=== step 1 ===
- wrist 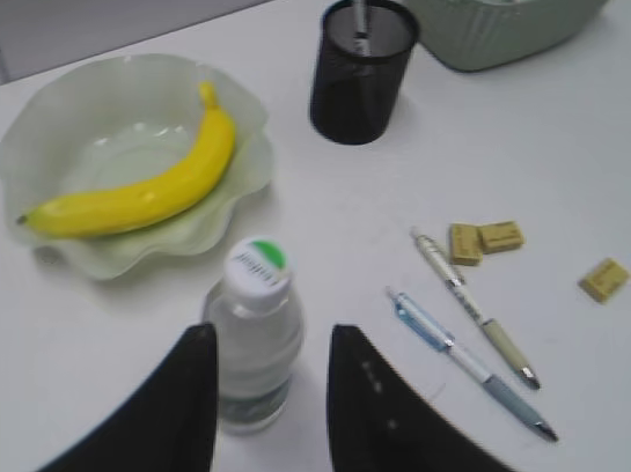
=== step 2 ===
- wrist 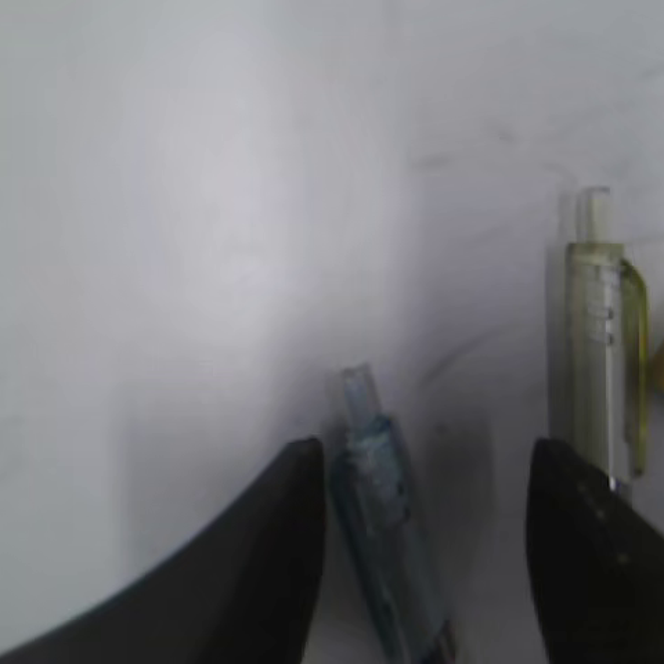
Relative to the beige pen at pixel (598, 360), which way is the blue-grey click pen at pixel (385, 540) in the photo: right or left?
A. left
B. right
A
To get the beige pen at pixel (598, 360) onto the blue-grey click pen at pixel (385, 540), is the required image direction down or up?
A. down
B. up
A
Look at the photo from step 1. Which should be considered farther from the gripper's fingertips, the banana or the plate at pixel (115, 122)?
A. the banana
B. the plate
B
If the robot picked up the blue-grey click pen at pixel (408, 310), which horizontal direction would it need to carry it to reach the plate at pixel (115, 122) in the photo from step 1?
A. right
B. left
B
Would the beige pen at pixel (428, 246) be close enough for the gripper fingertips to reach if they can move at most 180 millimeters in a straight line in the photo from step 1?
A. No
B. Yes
A
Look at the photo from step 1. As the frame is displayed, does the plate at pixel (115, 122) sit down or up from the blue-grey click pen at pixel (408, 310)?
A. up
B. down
A
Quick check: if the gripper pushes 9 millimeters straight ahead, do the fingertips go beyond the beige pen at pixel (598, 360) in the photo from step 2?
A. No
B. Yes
A
